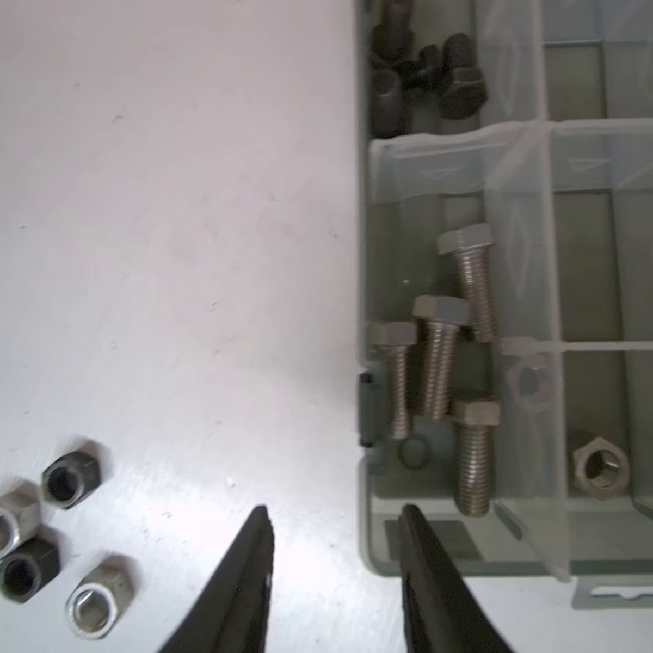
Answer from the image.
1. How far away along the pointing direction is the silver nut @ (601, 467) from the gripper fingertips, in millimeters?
About 60 mm.
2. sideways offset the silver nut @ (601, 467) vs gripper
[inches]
4.9 in right.
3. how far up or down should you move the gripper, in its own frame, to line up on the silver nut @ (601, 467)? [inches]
1.9 in down.
